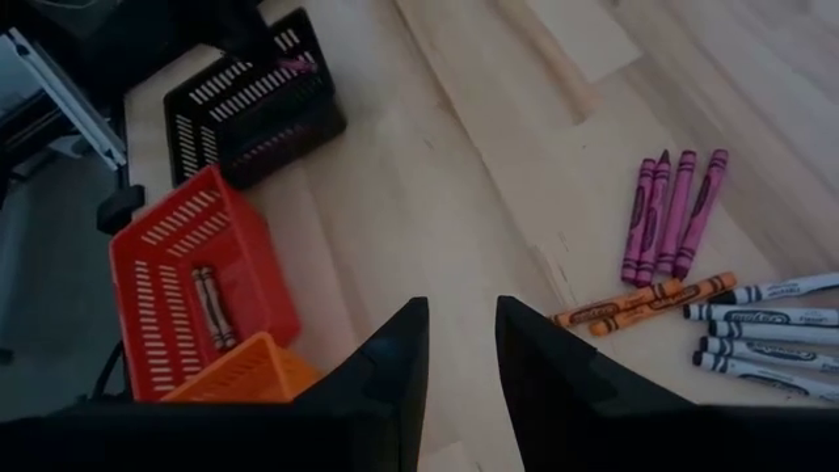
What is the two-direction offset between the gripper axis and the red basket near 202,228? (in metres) 0.198 to the left, then 0.064 down
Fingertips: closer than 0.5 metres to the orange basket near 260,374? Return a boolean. true
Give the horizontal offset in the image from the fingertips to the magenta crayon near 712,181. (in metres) 0.164 to the right
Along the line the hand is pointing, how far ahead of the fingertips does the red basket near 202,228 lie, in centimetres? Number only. 24.7
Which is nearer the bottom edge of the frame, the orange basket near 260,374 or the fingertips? the orange basket near 260,374
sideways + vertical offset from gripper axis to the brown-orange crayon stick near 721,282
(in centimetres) 15.7 to the right, then 5.1 down
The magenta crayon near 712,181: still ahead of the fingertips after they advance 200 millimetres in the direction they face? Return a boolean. false
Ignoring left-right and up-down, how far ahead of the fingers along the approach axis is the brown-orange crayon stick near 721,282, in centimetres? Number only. 11.8
